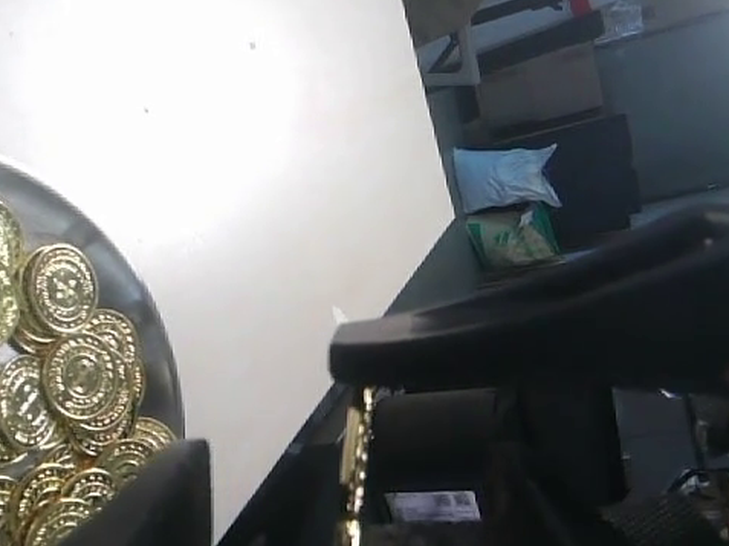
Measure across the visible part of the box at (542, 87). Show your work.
Physical size ≈ 58.4 cm
Edge pixels: (480, 103), (598, 73)
Apparent size = √((598 − 480)² + (103 − 73)²) = 122 px
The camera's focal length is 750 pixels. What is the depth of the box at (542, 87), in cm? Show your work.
Distance = focal length × physical size ÷ apparent size = 750 × 58.4 ÷ 122 = 359.0 cm
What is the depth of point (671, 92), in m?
3.525
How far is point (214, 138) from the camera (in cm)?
43.0
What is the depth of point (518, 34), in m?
2.249
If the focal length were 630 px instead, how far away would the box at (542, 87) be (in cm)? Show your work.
Distance = focal length × physical size ÷ apparent size = 630 × 58.4 ÷ 122 = 301.6 cm
